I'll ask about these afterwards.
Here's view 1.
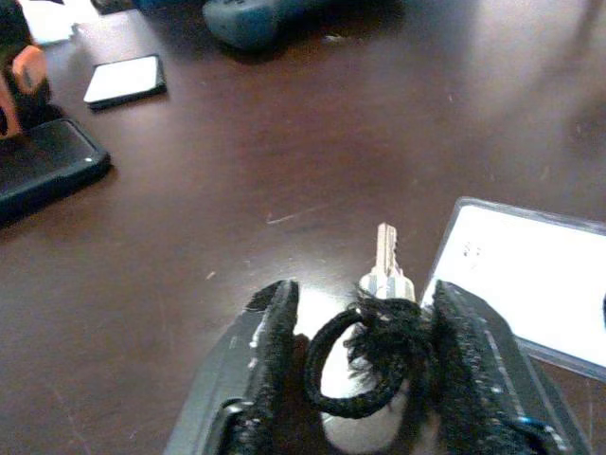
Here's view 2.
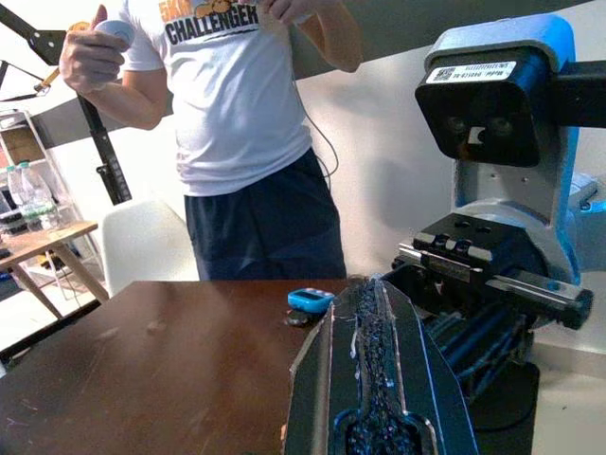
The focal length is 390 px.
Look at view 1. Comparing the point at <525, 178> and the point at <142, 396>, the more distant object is the point at <525, 178>.
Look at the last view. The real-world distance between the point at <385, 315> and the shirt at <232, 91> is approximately 76 centimeters.
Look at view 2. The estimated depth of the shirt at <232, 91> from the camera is 77 centimeters.
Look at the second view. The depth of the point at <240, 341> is 55 centimeters.
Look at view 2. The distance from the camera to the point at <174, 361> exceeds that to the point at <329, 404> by 47 centimeters.
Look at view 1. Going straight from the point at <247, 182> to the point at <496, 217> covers 11 centimeters.
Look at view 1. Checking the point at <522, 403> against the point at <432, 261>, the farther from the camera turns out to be the point at <432, 261>.
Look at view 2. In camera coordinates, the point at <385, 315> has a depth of 9 centimeters.
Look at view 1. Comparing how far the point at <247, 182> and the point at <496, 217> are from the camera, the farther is the point at <247, 182>.
